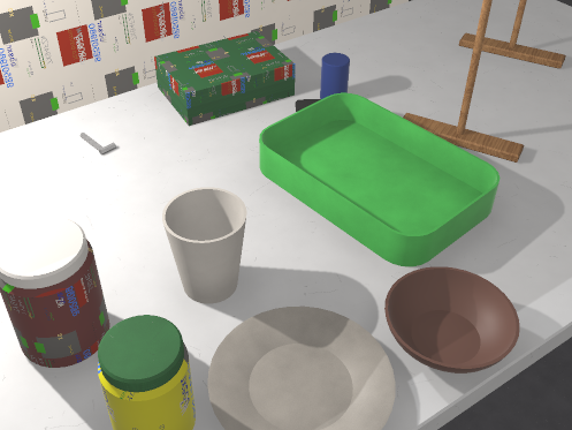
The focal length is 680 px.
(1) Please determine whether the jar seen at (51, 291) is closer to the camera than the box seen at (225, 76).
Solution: Yes
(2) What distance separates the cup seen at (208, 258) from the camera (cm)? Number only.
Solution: 64.0
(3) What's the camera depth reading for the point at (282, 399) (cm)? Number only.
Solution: 60.7
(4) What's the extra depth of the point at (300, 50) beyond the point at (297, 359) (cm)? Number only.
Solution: 46.2
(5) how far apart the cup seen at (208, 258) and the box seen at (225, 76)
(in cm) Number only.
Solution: 37.3
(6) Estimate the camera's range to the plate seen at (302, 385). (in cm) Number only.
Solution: 61.9
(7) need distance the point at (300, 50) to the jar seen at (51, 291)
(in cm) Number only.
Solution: 66.6
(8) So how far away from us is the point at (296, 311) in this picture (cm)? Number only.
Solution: 66.9
